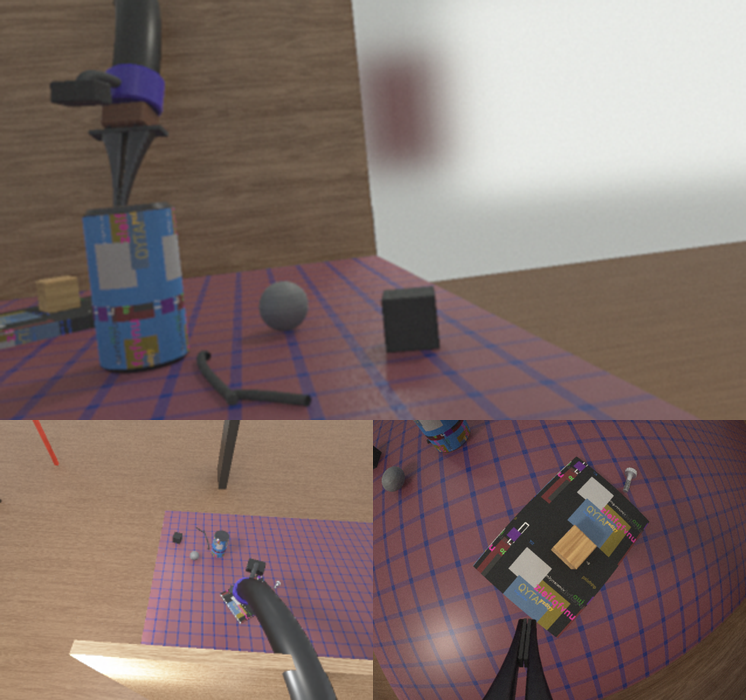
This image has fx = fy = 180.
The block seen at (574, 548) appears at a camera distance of 18.8 cm.
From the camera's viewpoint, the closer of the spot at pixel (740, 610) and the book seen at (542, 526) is the book seen at (542, 526).
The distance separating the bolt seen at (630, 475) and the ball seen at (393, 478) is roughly 36.2 cm.
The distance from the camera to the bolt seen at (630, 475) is 23.9 cm.
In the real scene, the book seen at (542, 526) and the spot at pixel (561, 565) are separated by 5.3 cm, point to point.
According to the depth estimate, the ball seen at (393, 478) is 17.3 cm from the camera.
